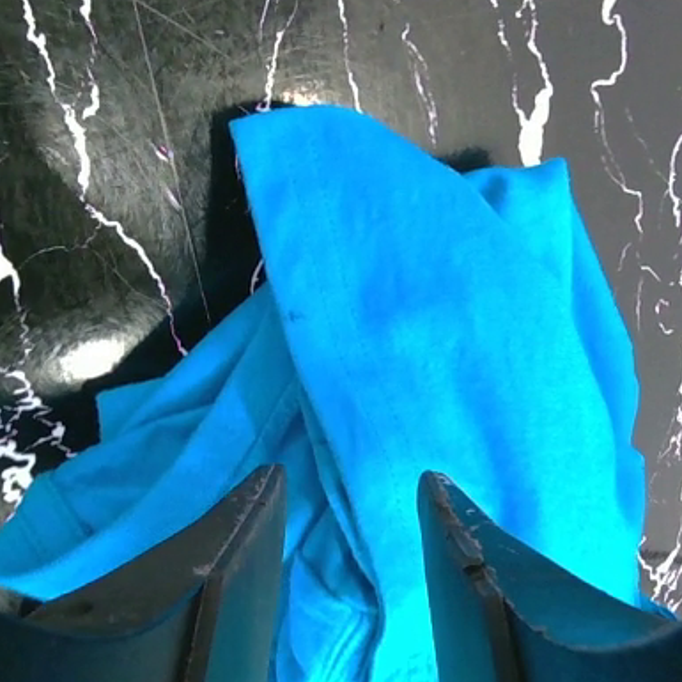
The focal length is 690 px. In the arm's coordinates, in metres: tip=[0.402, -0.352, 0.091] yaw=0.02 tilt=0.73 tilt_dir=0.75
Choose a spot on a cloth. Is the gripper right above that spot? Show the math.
Cloth: pixel (431, 326)
Spot straight below the gripper: (276, 421)
Offset right in the image ~ 0.038 m
Offset up in the image ~ 0.022 m
Image right, in the arm's axes = (cos(yaw), sin(yaw)) = (cos(0.02), sin(0.02)) = (1.000, 0.020)
Image up, in the arm's axes = (-sin(yaw), cos(yaw)) = (-0.020, 1.000)
Move = offset right * image right + offset up * image up = 0.038 * (1.000, 0.020) + 0.022 * (-0.020, 1.000) = (0.038, 0.023) m
New position = tip + move = (0.402, -0.352) + (0.038, 0.023) = (0.440, -0.329) m
Distance to move = sqrt(0.038**2 + 0.023**2) = 0.044 m
Lined up (within 0.02 m)? 0.044 >= 0.02, so no
